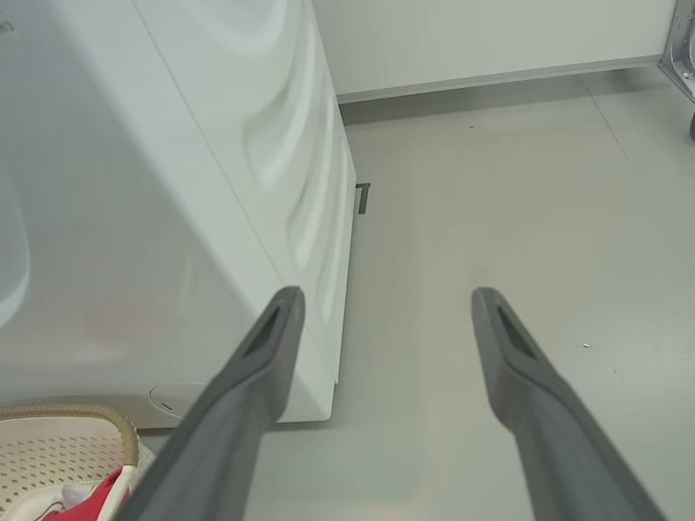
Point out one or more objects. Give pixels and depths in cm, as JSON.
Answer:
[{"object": "washer", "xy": [119, 166], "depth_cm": 22.1}]

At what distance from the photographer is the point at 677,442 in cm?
39.5

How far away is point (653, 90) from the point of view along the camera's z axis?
807 millimetres

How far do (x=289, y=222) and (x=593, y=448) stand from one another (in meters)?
0.363

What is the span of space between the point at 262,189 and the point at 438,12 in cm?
57.2

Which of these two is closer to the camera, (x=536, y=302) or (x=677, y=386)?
(x=677, y=386)

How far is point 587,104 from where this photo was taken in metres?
0.819

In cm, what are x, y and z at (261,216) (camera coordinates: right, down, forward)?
(-6.9, -3.5, 34.0)

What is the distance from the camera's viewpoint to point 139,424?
1.555 feet

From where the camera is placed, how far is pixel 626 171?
0.675 m

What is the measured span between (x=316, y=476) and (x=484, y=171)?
22.05 inches

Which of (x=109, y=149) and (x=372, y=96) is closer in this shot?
(x=109, y=149)

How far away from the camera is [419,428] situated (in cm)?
46.1

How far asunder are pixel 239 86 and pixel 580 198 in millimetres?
549

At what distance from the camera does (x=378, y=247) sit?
67.2 cm

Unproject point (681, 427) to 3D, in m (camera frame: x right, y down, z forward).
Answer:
(0.340, 0.170, 0.403)

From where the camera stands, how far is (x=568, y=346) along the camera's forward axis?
492 mm

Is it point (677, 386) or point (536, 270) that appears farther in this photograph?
point (536, 270)
